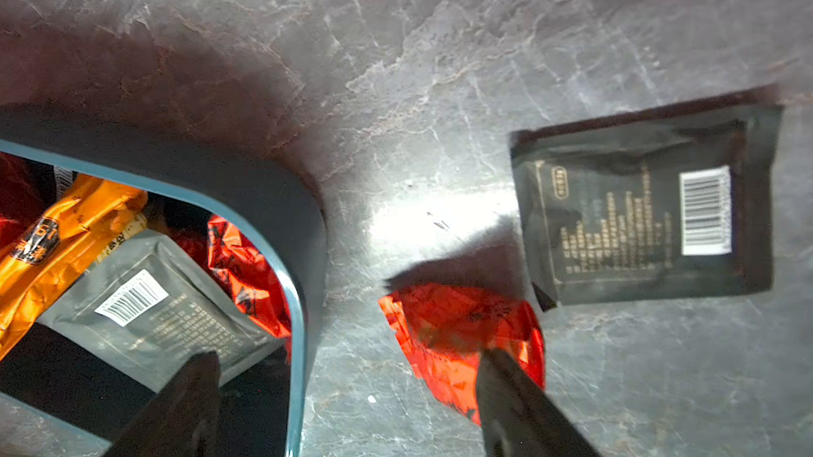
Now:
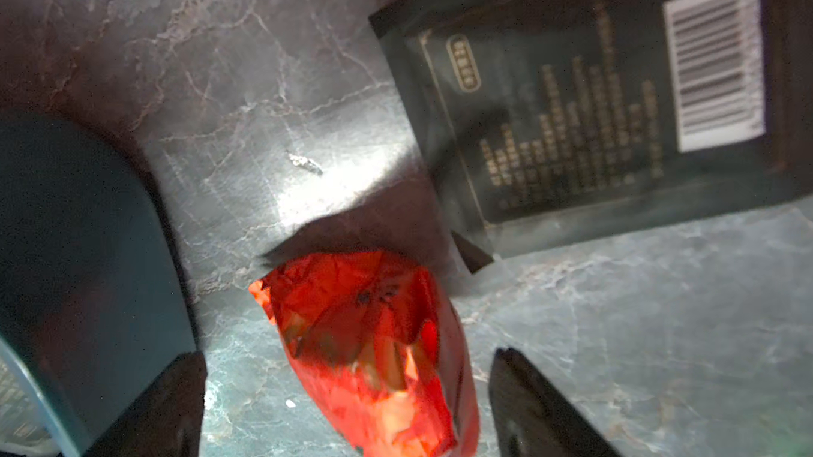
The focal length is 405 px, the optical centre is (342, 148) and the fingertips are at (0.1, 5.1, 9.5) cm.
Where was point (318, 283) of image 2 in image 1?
[439, 302]
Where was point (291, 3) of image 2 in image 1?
[458, 128]
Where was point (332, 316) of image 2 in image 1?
[453, 324]
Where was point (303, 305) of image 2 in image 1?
[430, 315]
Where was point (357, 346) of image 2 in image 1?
[482, 342]
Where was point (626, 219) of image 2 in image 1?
[646, 291]
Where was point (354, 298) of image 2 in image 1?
[467, 316]
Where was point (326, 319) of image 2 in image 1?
[449, 326]
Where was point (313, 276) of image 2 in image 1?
[434, 297]
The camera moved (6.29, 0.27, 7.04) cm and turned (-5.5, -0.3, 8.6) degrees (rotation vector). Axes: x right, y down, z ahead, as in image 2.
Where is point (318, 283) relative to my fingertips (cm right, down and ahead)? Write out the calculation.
Same point in image 1: (439, 302)
Lens distortion: small
Without the rotation = (439, 302) rotated by (5.5, 0.3, -8.6) degrees = (457, 244)
Disparity in x = 457 - 318 = 139 px
Pixels from centre = 457 - 342 = 115 px
Depth = (focal length * move right - pixels from centre * move ahead) / disparity = (405 * 6.29 - 115 * 7.04) / 139 = (2547.45 - 809.6) / 139 = 1737.85 / 139 = 12.5 cm
Right of the camera: about -0.7 cm
Down from the camera: about 3.9 cm
Offset = (right, down, depth) - fingertips = (-0.7, 3.9, 12.5) - (0.1, 5.1, 9.5) = (-0.8, -1.2, 3.0) cm
Would closing now pinch that exact spot? no
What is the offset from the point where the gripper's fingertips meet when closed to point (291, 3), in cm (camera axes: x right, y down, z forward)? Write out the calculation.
Same point in image 1: (458, 128)
Lens distortion: small
Without the rotation = (458, 128) rotated by (5.5, 0.3, -8.6) degrees = (454, 71)
Disparity in x = 454 - 291 = 163 px
Pixels from centre = 454 - 342 = 112 px
Depth = (focal length * move right - pixels from centre * move ahead) / disparity = (405 * 6.29 - 112 * 7.04) / 163 = (2547.45 - 788.48) / 163 = 1758.97 / 163 = 10.8 cm
Right of the camera: about -1.4 cm
Down from the camera: about -3.6 cm
Offset = (right, down, depth) - fingertips = (-1.4, -3.6, 10.8) - (0.1, 5.1, 9.5) = (-1.5, -8.7, 1.3) cm
Would closing now pinch that exact spot? no
